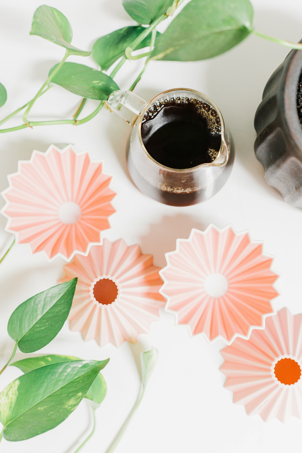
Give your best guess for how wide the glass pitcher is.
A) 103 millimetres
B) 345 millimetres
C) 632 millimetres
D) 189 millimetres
A) 103 millimetres
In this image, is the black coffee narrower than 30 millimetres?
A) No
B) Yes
A) No
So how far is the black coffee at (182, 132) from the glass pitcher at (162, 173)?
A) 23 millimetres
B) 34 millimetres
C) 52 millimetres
C) 52 millimetres
